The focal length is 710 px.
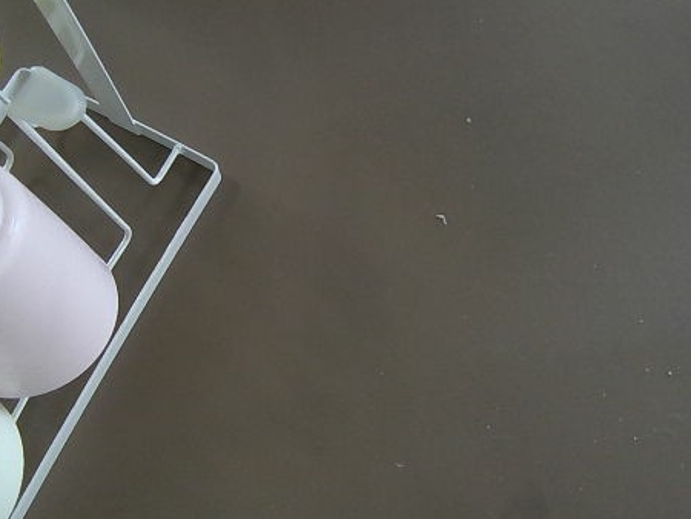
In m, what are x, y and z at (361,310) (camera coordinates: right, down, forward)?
(0.009, 0.028, 0.393)

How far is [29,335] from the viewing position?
255 millimetres

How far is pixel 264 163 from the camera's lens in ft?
1.356

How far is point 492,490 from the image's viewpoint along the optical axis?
37.2 cm

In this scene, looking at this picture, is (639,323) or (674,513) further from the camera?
(639,323)

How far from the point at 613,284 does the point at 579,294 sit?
2.0 centimetres

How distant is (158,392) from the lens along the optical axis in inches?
14.81

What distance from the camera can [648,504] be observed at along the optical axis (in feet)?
1.229

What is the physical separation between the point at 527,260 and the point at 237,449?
19.1 cm

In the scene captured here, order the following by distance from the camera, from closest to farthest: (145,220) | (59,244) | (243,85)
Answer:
(59,244), (145,220), (243,85)

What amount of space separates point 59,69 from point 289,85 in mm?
136

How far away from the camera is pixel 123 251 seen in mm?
392

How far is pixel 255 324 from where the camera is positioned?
1.274 feet

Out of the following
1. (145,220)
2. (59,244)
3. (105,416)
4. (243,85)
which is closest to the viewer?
(59,244)

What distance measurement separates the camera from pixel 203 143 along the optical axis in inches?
16.32

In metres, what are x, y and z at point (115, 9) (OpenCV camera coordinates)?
(-0.139, -0.152, 0.435)

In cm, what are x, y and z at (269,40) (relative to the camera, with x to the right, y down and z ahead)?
(-4.6, -13.2, 43.4)

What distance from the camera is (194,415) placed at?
0.374m

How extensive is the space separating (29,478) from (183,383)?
0.090 meters

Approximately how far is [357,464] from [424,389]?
0.177ft

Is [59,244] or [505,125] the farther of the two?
[505,125]

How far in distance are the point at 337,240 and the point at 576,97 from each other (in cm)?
17.0
